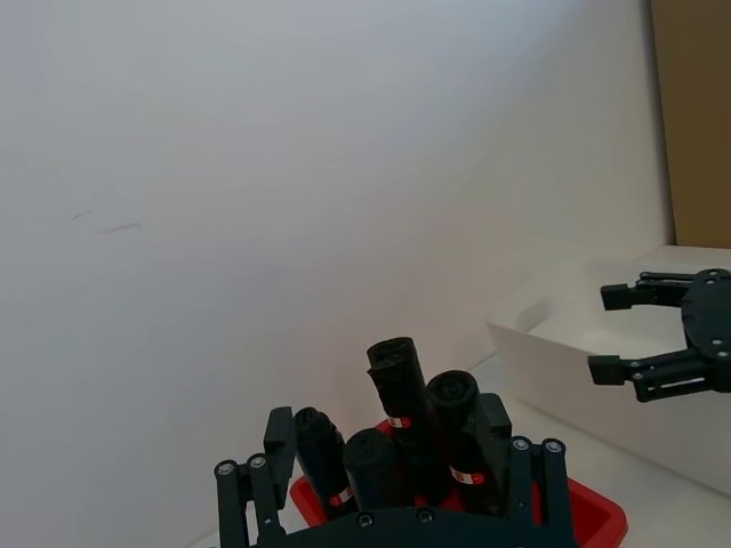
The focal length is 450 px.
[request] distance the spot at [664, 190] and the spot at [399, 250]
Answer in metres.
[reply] 0.540 metres.
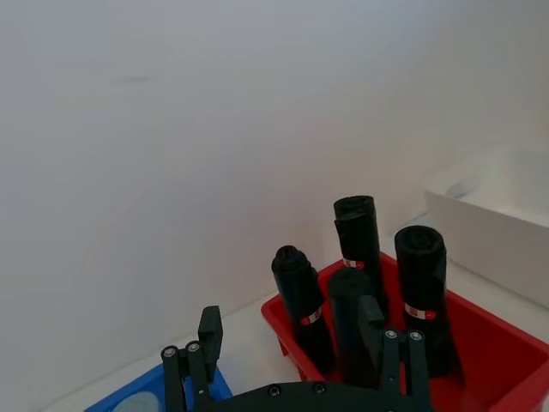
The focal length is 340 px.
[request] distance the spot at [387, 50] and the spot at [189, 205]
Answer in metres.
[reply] 0.369 metres.
